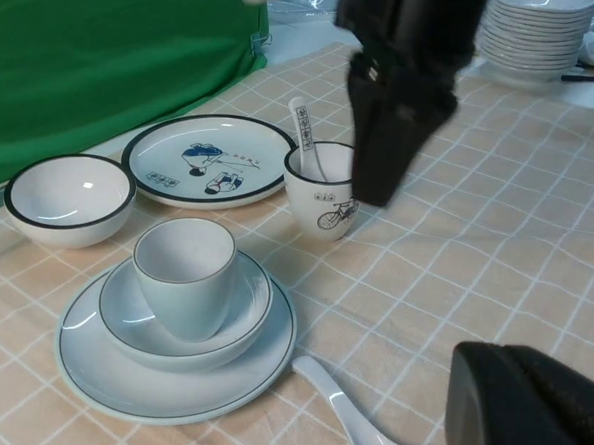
The scene depth at the point at (393, 293) is 55.1 cm.
As the crow flies, the point at (559, 269) to the point at (74, 99) is 52.4 cm.
Relative to the camera, the point at (368, 65) sits at a depth of 33.3 cm.
When the point at (222, 135) and the point at (533, 241) are compared by distance to the camera, the closer is the point at (533, 241).
The real-world distance between the point at (533, 241) and the point at (576, 188) is approximately 11.8 cm.
By my estimate, the point at (576, 188) is 69.5 cm from the camera.
Of the point at (559, 269) and the point at (74, 99), the more remote from the camera is the point at (74, 99).
